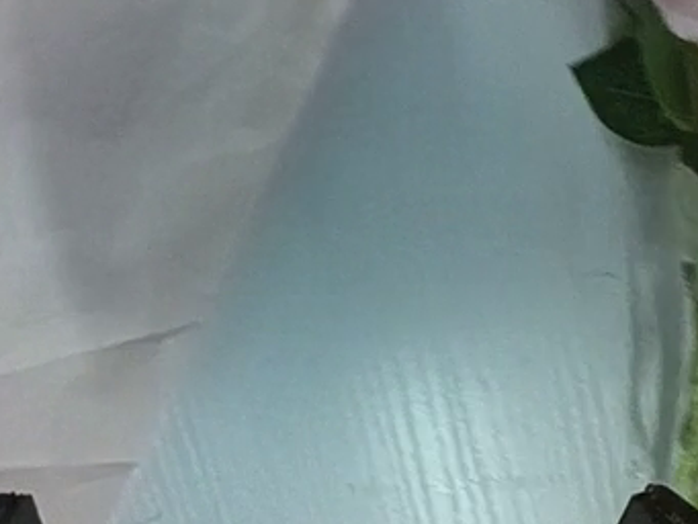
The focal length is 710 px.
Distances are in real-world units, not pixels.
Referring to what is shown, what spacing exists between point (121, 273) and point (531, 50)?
5.23 inches

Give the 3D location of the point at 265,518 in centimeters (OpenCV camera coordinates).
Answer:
(-2.5, 8.0, 20.9)

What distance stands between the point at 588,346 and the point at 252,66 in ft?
0.407

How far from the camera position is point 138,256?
198mm

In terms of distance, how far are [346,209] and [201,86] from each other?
53mm

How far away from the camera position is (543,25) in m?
0.182

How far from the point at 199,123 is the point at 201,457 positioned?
10.0cm

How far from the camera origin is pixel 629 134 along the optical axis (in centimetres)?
17.9

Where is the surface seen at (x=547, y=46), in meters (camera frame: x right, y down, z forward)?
(0.055, -0.059, 0.183)

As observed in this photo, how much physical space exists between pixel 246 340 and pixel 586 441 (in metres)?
0.105

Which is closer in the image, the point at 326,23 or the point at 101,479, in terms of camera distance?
the point at 326,23

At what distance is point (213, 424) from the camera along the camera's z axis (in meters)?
0.205

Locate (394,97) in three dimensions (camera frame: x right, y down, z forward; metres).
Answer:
(0.012, -0.045, 0.187)

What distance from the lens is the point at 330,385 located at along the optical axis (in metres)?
0.201

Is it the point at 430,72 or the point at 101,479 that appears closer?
the point at 430,72

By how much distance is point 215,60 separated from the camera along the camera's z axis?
188 mm

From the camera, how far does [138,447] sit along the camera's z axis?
208 mm

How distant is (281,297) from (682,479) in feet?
0.396

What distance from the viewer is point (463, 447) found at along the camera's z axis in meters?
0.202

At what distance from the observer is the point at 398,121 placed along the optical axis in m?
0.188

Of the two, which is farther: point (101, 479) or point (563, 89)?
point (101, 479)
